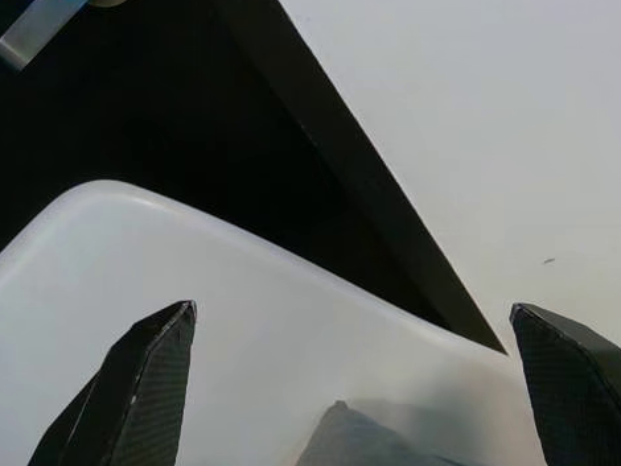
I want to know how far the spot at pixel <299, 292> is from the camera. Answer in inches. It's roughly 17.7in from the lens.
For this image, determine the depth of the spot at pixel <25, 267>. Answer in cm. That's 38.6cm.
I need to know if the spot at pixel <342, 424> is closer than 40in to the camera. Yep
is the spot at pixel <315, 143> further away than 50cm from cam Nope
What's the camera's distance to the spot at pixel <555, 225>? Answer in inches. 19.5in, roughly.
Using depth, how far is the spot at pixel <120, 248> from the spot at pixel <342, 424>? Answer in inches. Around 9.4in.
